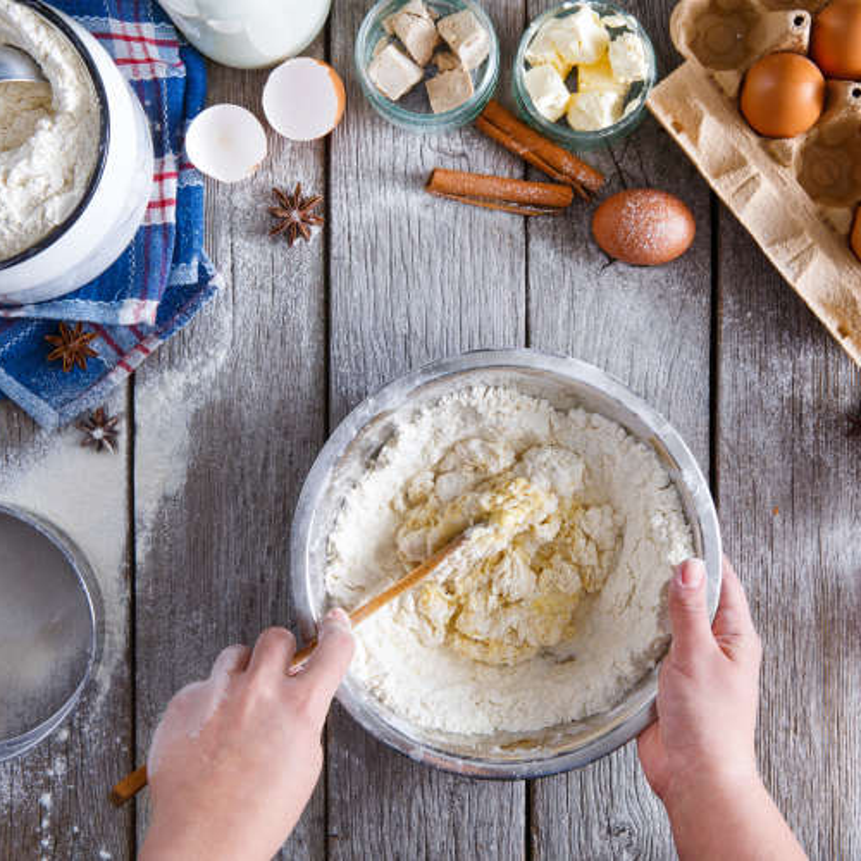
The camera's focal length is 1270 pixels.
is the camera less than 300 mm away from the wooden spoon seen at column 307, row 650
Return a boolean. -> False
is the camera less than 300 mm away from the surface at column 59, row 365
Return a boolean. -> False
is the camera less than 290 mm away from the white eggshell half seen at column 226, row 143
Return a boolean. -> False
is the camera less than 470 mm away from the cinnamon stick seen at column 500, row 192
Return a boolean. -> False
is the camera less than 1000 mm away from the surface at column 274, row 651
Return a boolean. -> True
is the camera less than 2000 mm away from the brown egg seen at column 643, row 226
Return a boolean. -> True
